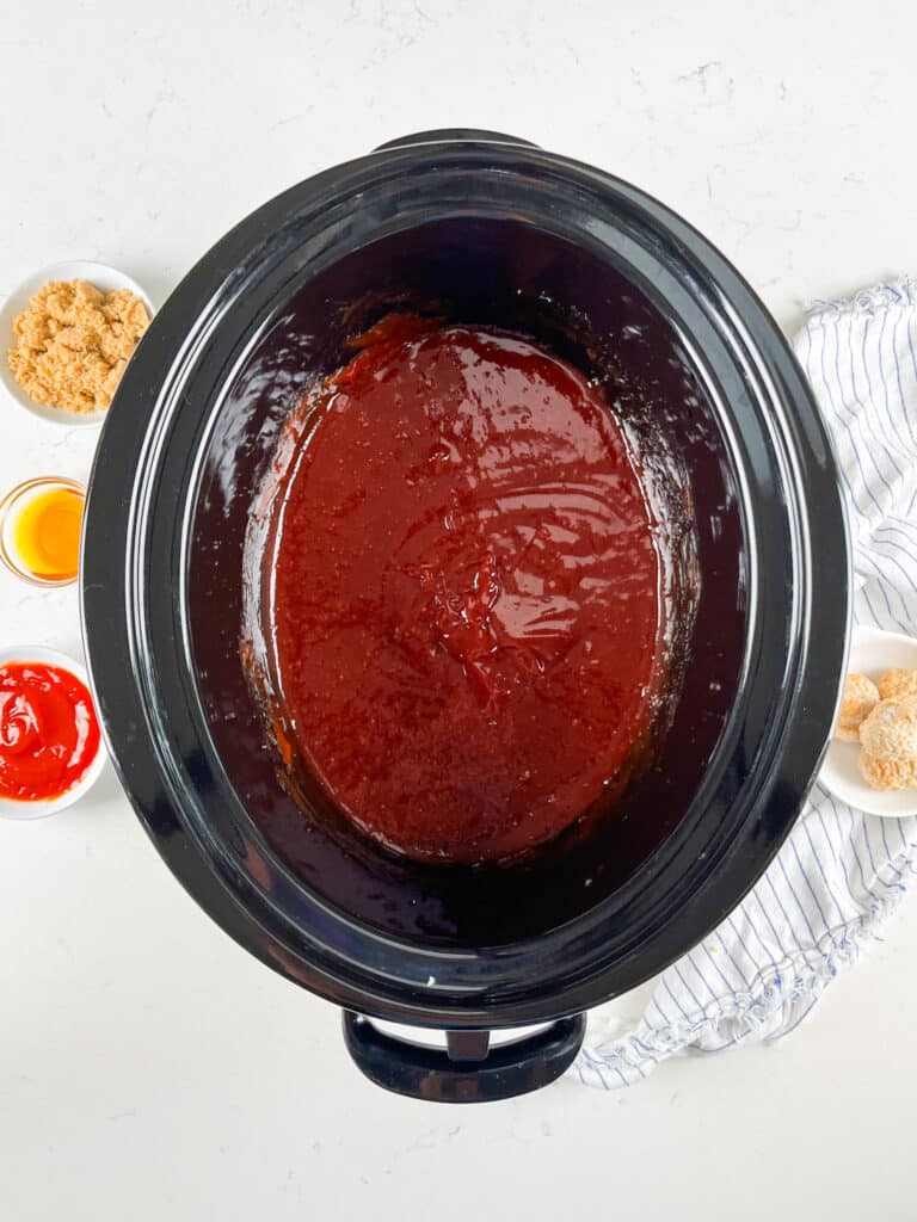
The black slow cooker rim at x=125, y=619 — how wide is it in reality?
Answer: Approximately 0.304m
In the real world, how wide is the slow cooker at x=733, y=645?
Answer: Approximately 0.307m
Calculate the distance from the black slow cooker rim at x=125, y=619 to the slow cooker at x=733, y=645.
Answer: Approximately 0.248m
